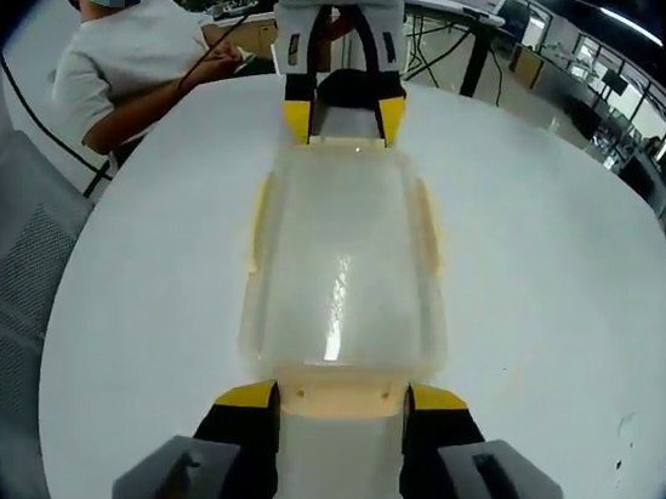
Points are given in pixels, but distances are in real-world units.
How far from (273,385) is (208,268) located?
0.09 m

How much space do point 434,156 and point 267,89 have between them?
0.24m

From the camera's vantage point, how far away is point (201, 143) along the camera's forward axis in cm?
22.9

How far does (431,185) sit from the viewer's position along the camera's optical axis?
199 mm

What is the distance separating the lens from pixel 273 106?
264 mm

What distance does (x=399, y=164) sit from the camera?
20.8cm

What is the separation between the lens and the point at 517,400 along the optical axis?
0.11 meters

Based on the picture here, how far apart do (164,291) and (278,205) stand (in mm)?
104

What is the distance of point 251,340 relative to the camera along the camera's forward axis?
134 mm

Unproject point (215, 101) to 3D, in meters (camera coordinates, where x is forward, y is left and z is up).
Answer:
(0.283, 0.162, 0.206)

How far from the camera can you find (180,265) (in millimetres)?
158

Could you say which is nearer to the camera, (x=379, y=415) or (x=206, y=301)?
(x=379, y=415)

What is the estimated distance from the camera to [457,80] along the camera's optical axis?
2054mm

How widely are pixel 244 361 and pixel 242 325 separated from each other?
21 millimetres

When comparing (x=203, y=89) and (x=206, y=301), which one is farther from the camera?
(x=203, y=89)

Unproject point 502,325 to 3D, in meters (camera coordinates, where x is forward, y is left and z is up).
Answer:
(0.139, -0.114, -0.050)

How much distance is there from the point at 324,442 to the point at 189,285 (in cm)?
12.7

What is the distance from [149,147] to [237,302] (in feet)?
0.81

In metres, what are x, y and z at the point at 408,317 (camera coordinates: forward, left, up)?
(0.141, -0.044, -0.040)

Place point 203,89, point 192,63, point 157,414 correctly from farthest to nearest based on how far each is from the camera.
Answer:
1. point 192,63
2. point 203,89
3. point 157,414

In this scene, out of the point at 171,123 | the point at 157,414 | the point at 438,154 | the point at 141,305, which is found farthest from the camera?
the point at 171,123

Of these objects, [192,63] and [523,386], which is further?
[192,63]

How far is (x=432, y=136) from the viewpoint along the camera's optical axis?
238 millimetres
